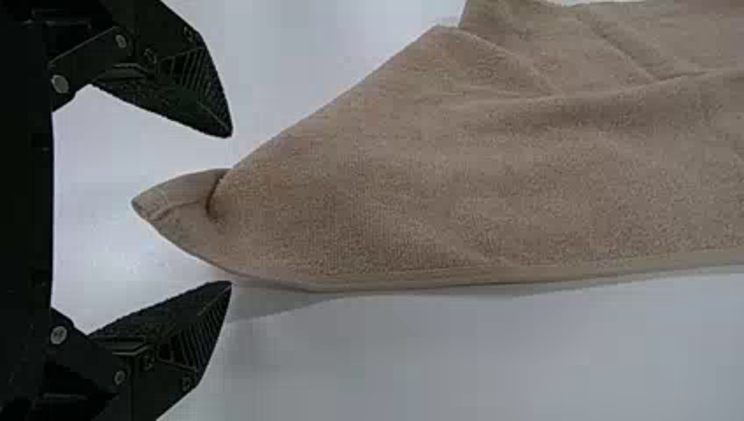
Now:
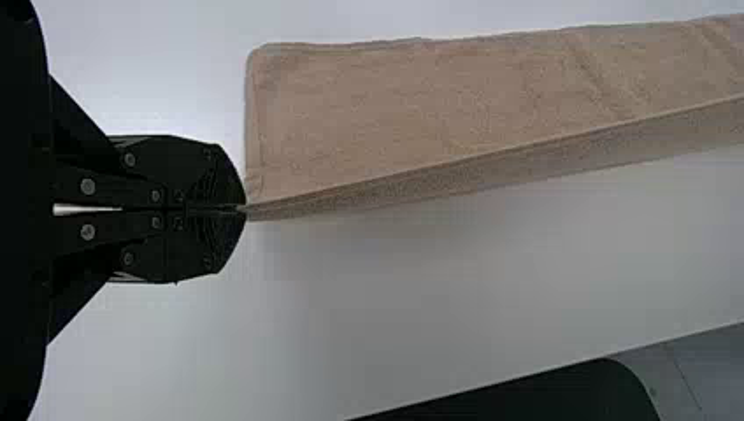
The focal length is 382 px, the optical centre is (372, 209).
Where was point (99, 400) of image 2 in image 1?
out of view
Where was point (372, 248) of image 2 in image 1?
[381, 327]
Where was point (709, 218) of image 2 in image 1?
out of view
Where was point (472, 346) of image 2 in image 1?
out of view
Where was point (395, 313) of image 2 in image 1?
out of view
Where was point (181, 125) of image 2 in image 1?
[117, 168]
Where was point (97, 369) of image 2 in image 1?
out of view
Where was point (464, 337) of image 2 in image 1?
out of view
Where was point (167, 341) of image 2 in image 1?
out of view
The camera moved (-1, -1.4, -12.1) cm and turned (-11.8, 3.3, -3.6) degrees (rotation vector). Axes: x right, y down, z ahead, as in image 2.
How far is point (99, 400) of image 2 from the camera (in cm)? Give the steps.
Match in image 1: out of view, so can't triangulate
Depth ≈ 26.0 cm
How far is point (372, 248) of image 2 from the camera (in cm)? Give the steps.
Match in image 1: (381, 327)
Lens distortion: small
Corrected for the turn = (381, 327) rotated by (11.8, -3.3, 3.6) degrees = (354, 245)
Parallax in x = 354 - 372 = -18 px
Pixels from centre = 354 - 372 = -18 px
Depth = (focal length × move right - pixels from centre × move ahead) / parallax = (382 × (-1) - (-18) × (-12.1)) / (-18) = (-382 - 217.8) / (-18) = -599.8 / (-18) = 33.3 cm
